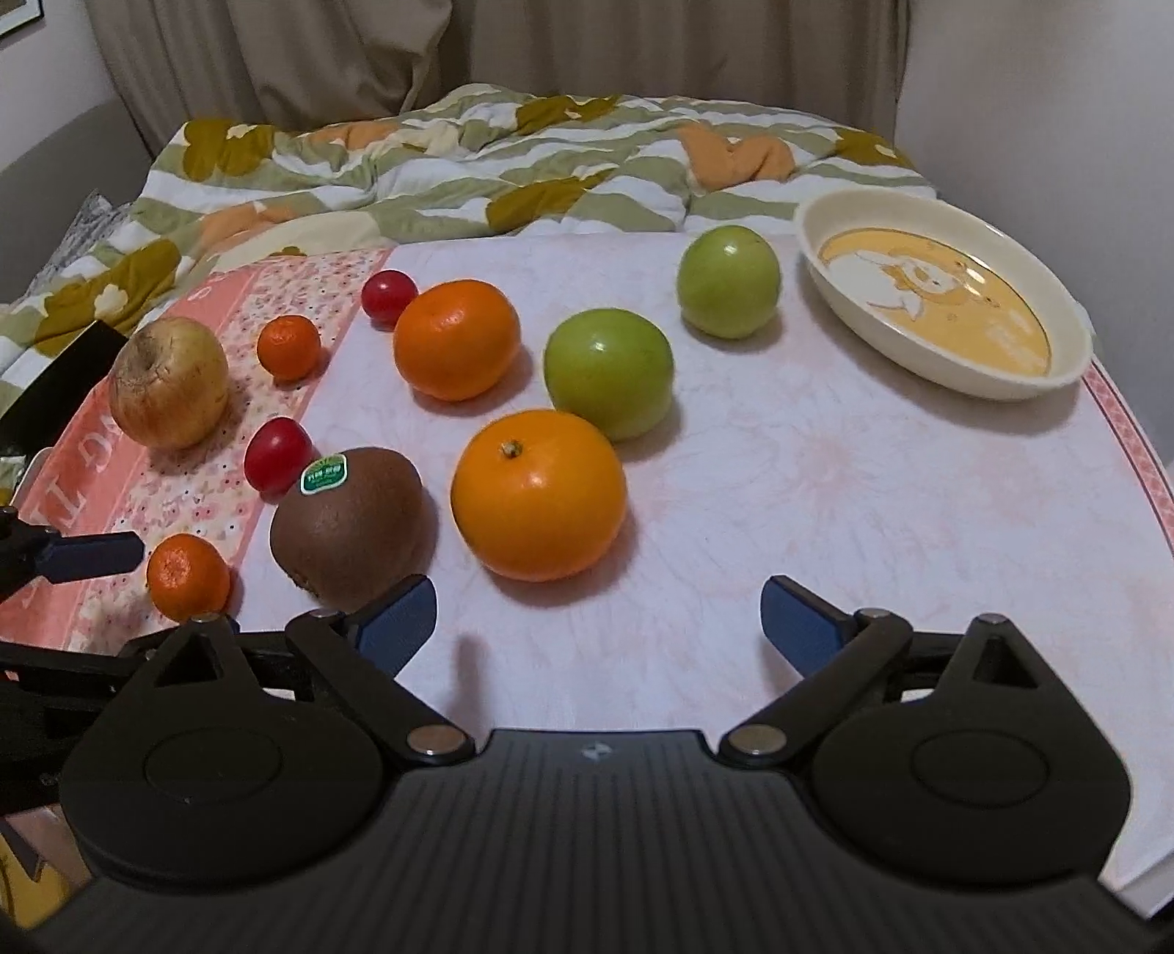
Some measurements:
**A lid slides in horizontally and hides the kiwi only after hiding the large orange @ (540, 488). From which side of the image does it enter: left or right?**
right

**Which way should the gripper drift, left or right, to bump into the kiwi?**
left

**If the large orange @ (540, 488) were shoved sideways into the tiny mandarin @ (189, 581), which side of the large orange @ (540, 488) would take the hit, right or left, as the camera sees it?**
left

